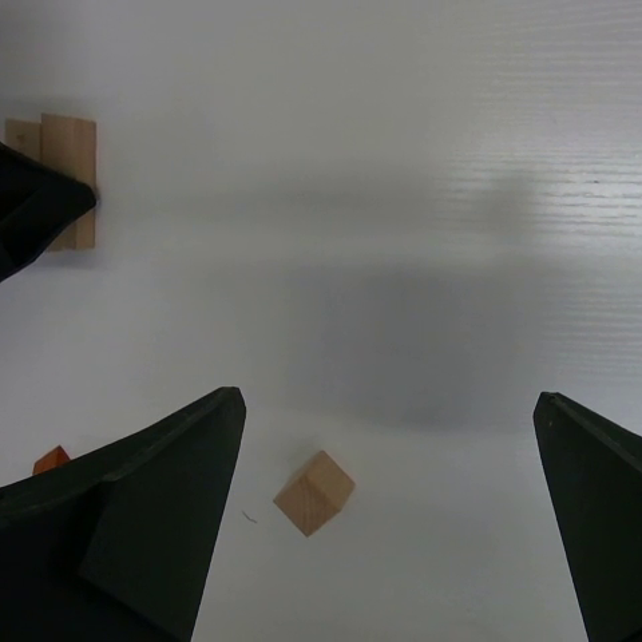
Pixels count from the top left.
Question: gripper pushed 0.03 m where it points... still short of the brown wooden block at column 318, row 491?
Answer: Yes.

Question: Left or right: where is the brown wooden block at column 318, row 491 relative to the jaws?
Answer: left

